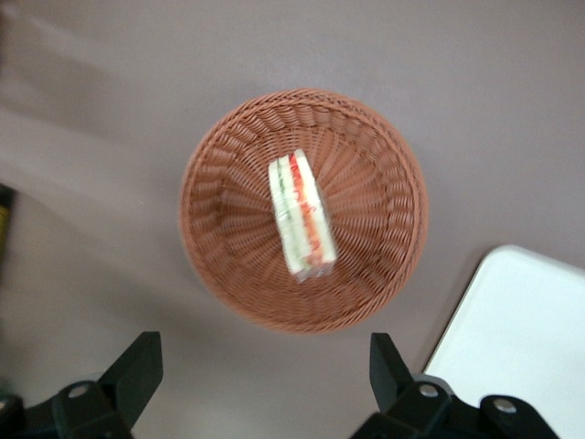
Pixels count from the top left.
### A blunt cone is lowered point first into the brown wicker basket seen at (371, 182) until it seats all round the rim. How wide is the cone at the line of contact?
273 millimeters

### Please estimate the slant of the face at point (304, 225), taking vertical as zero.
55 deg

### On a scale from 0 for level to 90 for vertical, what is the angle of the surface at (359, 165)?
2 deg

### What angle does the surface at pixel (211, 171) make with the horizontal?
59 deg

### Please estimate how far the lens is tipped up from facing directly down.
12 deg

